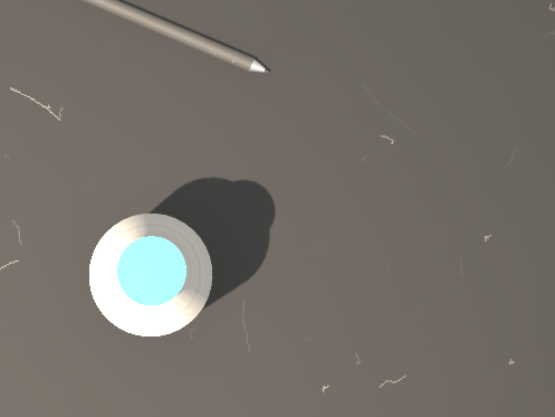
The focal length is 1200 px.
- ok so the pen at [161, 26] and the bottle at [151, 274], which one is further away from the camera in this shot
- The pen.
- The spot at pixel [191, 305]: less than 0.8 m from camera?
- Yes.
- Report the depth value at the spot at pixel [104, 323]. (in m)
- Around 0.659 m.
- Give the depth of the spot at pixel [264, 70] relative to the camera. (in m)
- Around 0.677 m.
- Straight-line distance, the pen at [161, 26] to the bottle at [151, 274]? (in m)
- Around 0.200 m.
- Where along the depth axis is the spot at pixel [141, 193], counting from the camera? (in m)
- Around 0.668 m.
